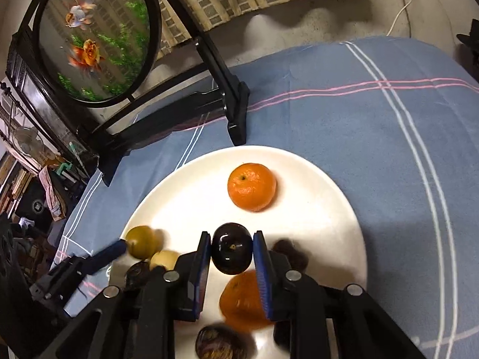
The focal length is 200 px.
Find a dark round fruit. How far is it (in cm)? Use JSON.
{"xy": [231, 253], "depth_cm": 11.3}
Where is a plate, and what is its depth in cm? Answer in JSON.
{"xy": [329, 215], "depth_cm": 14.1}
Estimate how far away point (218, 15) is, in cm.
55.8
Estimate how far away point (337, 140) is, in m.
0.19
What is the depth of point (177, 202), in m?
0.24
